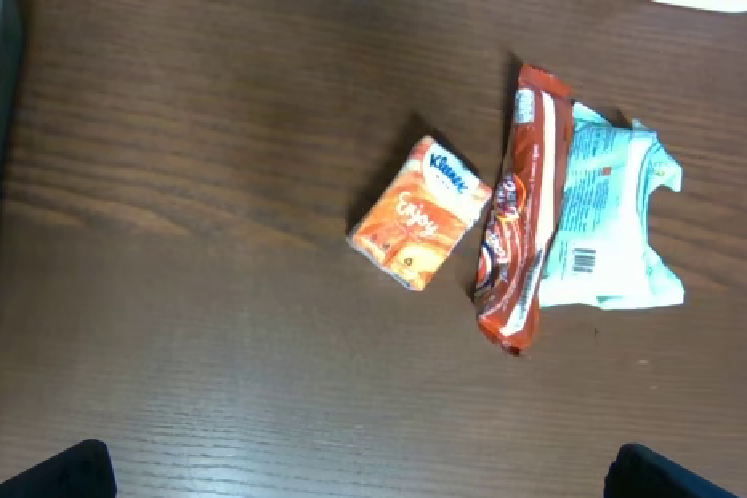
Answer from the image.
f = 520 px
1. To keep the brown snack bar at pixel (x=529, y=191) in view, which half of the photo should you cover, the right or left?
left
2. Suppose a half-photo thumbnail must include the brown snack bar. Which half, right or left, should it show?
right
